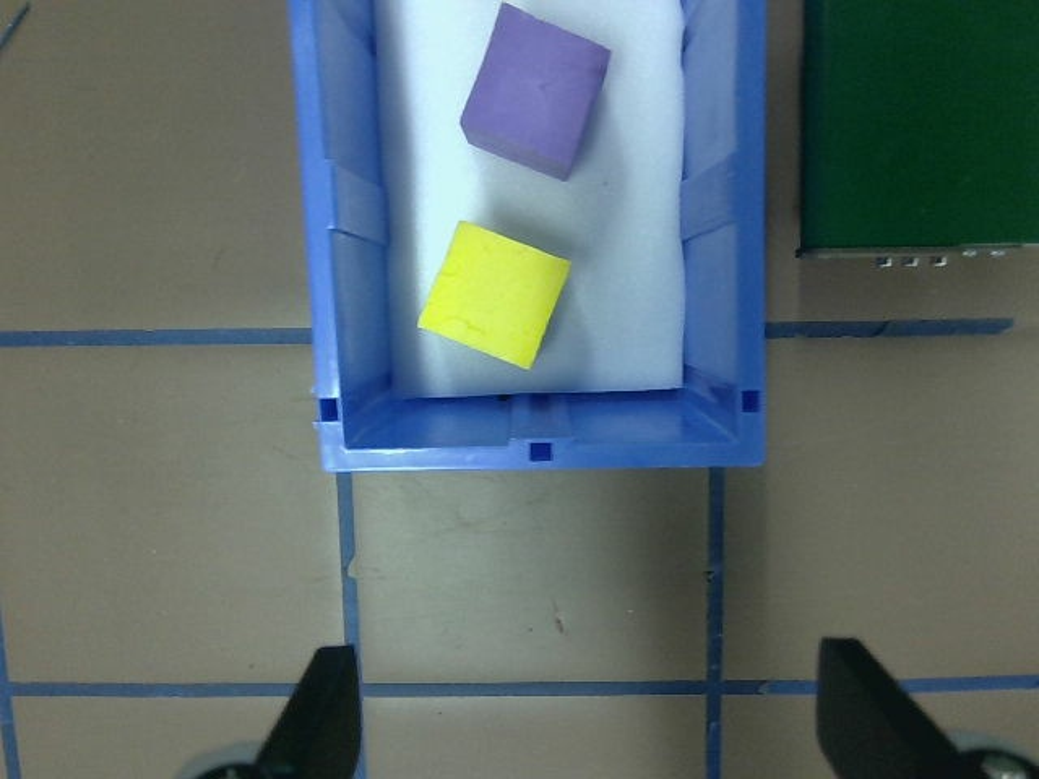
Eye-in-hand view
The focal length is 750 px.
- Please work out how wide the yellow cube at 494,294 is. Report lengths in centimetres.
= 5.8
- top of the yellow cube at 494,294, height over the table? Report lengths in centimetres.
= 9.5
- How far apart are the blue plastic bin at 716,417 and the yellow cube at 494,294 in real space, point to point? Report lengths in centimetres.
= 12.5
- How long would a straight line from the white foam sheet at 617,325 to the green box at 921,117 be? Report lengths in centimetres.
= 18.5
